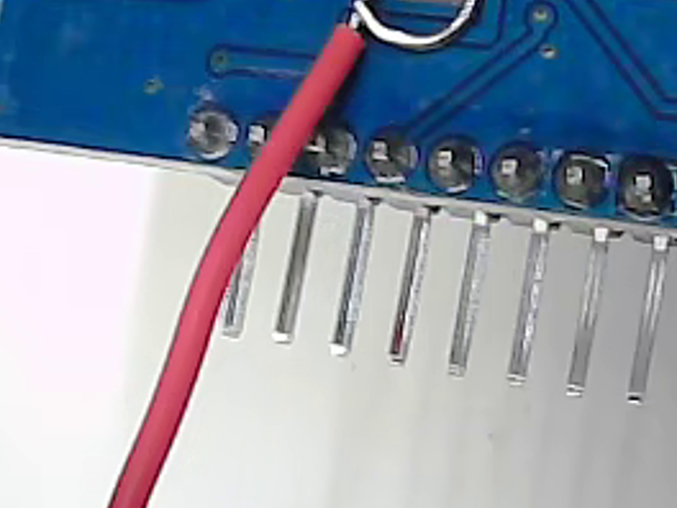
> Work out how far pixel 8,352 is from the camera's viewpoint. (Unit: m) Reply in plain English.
Roughly 0.245 m.
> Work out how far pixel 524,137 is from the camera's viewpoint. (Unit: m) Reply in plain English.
Roughly 0.141 m.
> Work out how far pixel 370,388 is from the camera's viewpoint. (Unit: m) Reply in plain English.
Roughly 0.226 m.
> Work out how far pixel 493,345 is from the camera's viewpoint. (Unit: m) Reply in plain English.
Roughly 0.221 m.
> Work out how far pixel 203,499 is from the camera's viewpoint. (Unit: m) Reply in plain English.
Roughly 0.231 m.
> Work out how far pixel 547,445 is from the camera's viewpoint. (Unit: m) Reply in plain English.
Roughly 0.216 m.
